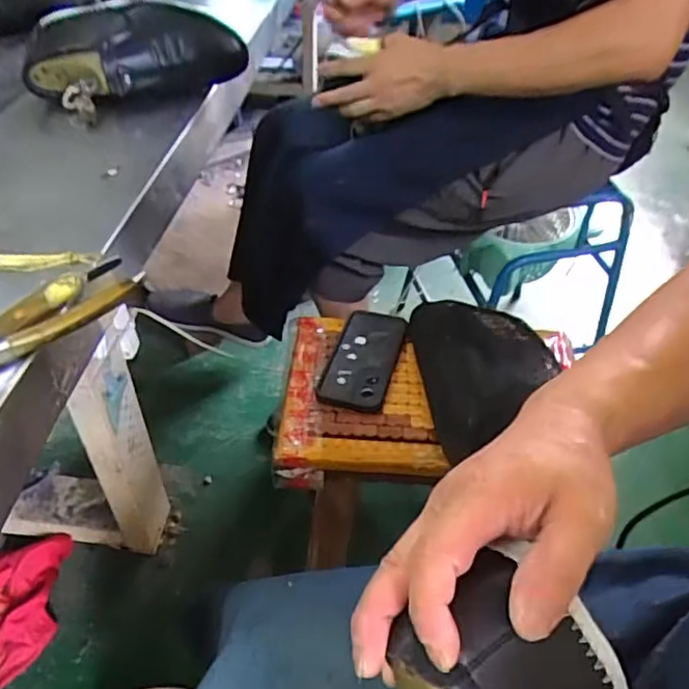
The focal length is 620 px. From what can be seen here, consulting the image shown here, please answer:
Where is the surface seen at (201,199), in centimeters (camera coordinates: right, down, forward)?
(-42.2, -42.1, 183.1)

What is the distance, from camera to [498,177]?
95.2 cm

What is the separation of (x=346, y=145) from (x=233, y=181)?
3.466 ft

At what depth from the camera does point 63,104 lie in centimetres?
70.6

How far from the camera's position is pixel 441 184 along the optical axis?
95.1cm

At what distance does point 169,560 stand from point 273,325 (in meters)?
0.470

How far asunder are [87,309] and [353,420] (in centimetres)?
35.1

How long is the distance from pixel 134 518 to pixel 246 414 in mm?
458

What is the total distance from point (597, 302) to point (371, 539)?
66.6cm

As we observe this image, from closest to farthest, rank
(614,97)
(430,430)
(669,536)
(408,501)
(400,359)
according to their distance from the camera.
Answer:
1. (669,536)
2. (430,430)
3. (400,359)
4. (614,97)
5. (408,501)

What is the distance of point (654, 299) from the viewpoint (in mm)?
371

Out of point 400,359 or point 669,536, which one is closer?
point 669,536

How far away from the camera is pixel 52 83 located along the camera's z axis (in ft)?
2.320

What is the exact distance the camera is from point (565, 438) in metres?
0.293

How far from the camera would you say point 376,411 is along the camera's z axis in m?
0.703

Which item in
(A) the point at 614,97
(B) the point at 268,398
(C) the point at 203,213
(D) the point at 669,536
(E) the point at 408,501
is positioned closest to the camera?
(D) the point at 669,536

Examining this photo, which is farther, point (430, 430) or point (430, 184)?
point (430, 184)

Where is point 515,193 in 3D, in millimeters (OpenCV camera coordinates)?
(259, -228, 979)

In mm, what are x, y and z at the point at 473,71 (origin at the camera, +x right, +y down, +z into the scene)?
(176, -373, 893)

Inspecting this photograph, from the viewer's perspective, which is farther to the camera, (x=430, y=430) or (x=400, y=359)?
(x=400, y=359)

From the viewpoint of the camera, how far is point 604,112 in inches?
38.04

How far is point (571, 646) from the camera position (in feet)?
0.865

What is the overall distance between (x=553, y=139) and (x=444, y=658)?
2.900 ft
